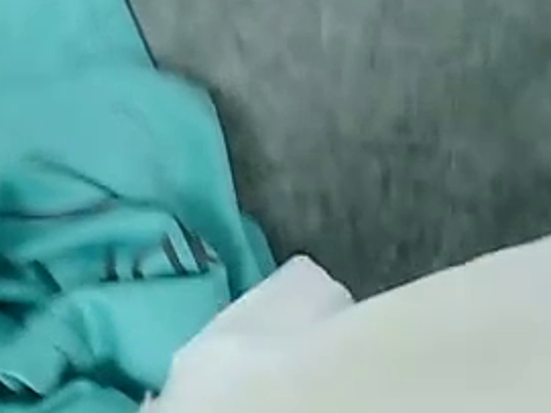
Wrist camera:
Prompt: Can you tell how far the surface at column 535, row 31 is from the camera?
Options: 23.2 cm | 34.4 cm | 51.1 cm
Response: 23.2 cm

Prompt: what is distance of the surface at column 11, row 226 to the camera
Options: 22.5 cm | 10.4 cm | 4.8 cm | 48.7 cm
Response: 22.5 cm

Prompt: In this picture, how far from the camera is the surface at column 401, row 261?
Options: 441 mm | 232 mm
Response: 232 mm

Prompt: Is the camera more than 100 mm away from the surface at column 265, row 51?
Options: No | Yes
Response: Yes

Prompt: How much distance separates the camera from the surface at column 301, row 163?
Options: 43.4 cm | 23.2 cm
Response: 23.2 cm

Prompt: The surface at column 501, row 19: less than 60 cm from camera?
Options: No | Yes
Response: Yes

